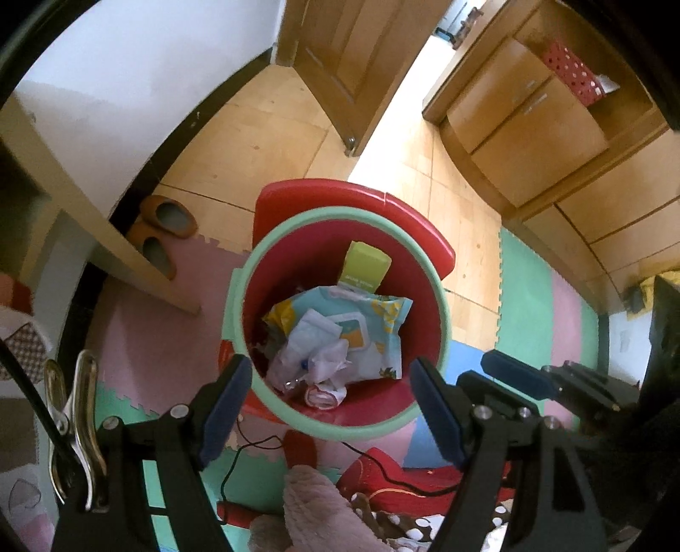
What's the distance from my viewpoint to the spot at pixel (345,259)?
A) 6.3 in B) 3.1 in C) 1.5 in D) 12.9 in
D) 12.9 in
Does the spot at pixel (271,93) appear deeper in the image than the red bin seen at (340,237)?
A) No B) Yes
B) Yes
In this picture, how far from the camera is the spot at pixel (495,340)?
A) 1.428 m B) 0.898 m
B) 0.898 m
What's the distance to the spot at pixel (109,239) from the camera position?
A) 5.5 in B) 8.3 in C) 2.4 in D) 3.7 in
B) 8.3 in
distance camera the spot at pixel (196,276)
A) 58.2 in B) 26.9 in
B) 26.9 in
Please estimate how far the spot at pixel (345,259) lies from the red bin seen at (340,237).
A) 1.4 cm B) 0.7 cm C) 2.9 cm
C) 2.9 cm
